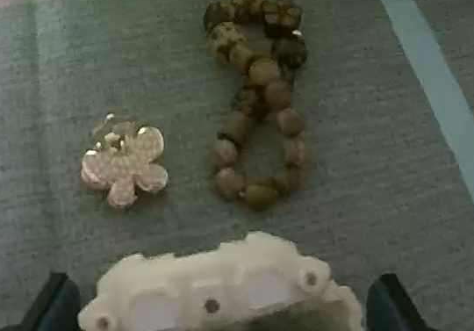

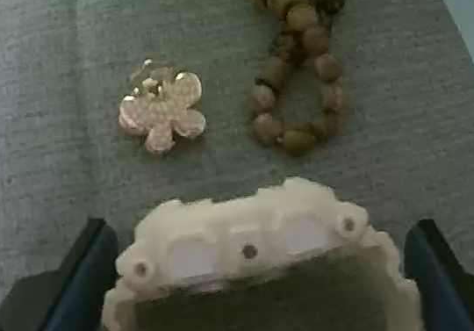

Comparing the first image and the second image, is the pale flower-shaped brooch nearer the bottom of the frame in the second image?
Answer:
no
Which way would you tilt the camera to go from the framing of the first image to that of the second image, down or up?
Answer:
down
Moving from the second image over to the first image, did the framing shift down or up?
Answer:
up
